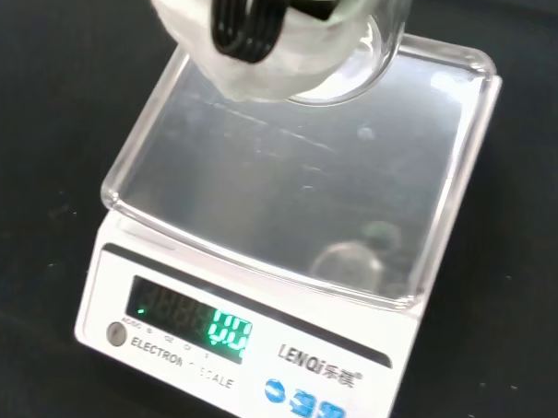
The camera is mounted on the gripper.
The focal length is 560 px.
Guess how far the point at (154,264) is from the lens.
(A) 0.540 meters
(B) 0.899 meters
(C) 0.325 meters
(C) 0.325 meters
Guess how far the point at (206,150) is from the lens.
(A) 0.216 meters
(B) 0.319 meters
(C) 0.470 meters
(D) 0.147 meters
(B) 0.319 meters
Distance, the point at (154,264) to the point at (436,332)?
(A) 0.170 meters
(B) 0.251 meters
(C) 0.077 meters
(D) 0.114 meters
(A) 0.170 meters
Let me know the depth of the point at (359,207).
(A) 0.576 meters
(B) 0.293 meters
(B) 0.293 meters
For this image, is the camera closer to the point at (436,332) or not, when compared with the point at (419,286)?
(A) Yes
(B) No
(B) No
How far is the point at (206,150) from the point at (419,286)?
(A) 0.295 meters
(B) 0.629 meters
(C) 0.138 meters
(C) 0.138 meters
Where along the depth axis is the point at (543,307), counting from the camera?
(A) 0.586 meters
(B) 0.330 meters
(B) 0.330 meters
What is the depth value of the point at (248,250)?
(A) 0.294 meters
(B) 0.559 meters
(A) 0.294 meters
